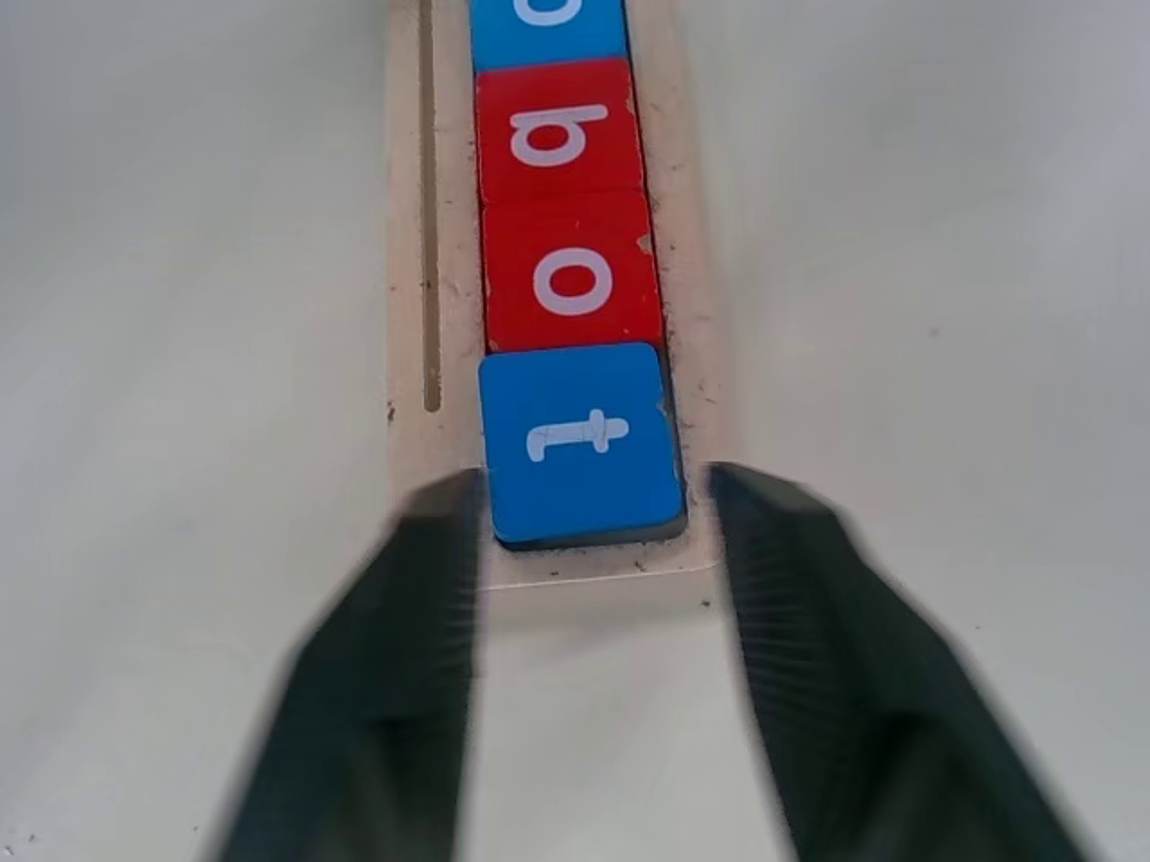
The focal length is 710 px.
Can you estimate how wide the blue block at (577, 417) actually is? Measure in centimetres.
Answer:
3 cm
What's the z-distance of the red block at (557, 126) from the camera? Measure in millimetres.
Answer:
138 mm
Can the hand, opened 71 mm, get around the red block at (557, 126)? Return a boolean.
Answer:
true
